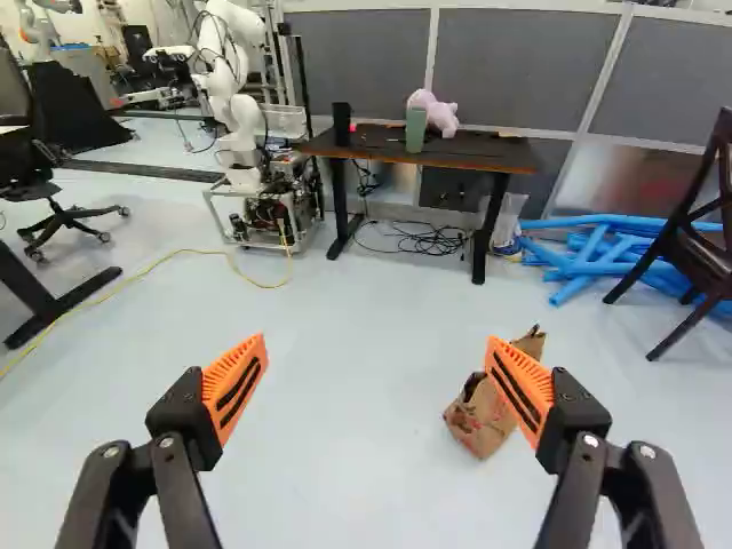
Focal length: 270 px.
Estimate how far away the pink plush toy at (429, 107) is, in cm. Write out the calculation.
Real size ≈ 28.5 cm
Opposite edges: (411, 95), (458, 125)
Size in the image = √((458 − 411)² + (125 − 95)²) = 56 px
Distance from the camera = focal length × real size / size in the image = 270 × 28.5 / 56 = 137.4 cm
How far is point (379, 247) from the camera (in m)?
1.797
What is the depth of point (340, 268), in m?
1.637
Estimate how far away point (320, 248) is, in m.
1.786
